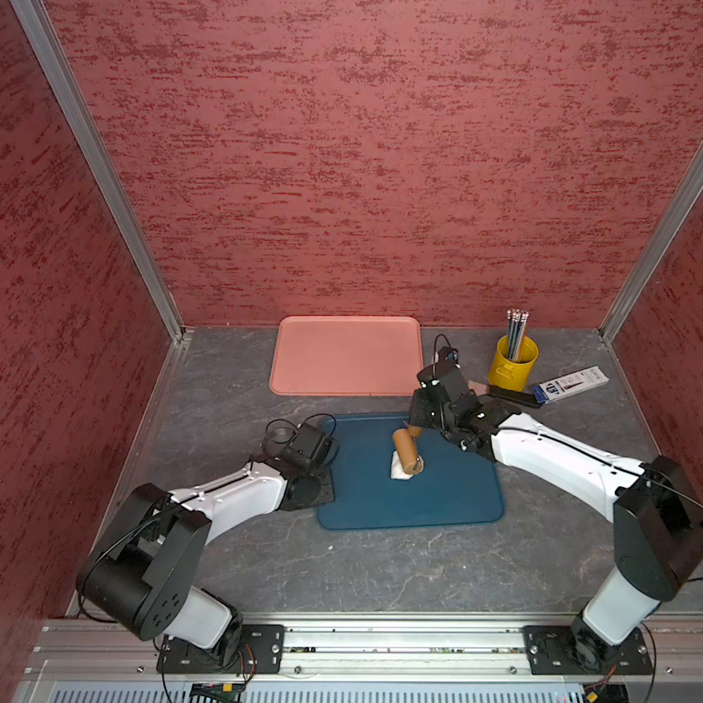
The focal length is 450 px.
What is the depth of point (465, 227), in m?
1.02
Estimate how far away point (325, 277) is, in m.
1.14
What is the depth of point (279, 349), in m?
1.18
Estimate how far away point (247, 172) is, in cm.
92.9
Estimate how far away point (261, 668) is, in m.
0.74
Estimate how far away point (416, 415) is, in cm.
79.9
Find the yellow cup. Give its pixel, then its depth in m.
(505, 373), 1.042 m
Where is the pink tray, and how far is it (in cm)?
(321, 355), 117.6 cm
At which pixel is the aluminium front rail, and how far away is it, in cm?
(698, 652), 77.1 cm
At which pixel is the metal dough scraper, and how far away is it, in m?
(499, 393), 1.078 m
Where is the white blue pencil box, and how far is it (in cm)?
(552, 389), 109.5 cm
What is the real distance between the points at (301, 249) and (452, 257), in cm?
36.3
